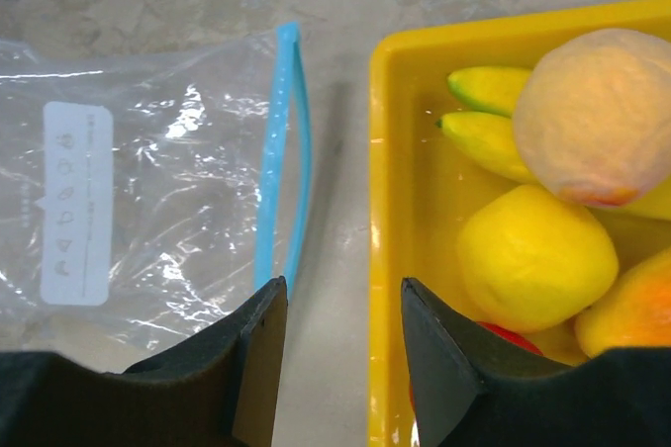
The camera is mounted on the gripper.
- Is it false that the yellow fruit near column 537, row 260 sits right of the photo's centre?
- no
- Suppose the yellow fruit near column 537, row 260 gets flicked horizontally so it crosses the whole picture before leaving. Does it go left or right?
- left
